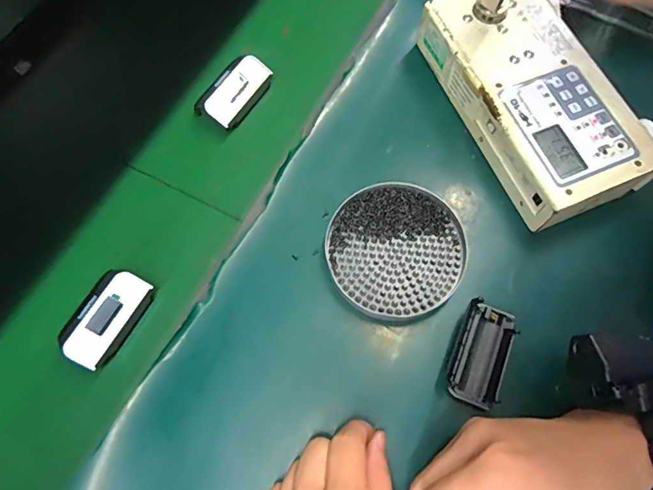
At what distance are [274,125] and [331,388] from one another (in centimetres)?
26.0

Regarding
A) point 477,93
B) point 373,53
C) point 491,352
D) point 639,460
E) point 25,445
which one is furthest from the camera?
point 25,445

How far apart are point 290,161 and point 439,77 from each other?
171mm

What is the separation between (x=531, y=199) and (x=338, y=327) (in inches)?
7.64

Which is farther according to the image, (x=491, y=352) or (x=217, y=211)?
(x=217, y=211)

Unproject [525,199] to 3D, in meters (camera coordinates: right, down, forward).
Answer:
(0.169, -0.038, 0.376)

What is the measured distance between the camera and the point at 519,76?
15.06 inches

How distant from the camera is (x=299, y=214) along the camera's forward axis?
395mm

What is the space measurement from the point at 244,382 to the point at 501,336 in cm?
20.5

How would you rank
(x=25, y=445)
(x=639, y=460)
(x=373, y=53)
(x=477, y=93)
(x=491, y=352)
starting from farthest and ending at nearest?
(x=25, y=445) > (x=373, y=53) > (x=477, y=93) > (x=491, y=352) > (x=639, y=460)

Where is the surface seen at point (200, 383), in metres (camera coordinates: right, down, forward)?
(-0.095, 0.105, 0.348)

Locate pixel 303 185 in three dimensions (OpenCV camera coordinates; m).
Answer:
(-0.020, -0.053, 0.402)

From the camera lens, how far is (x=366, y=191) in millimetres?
386

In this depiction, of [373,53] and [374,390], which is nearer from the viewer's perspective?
[374,390]

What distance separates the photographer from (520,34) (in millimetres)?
398

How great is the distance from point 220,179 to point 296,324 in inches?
6.25

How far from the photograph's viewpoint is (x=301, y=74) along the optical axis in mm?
471

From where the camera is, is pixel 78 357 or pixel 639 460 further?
pixel 78 357

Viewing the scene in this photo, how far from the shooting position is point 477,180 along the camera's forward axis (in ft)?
1.33

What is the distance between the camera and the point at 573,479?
0.792 ft

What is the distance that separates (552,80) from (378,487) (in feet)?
1.15

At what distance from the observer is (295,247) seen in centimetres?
38.7

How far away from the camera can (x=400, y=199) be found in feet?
1.26
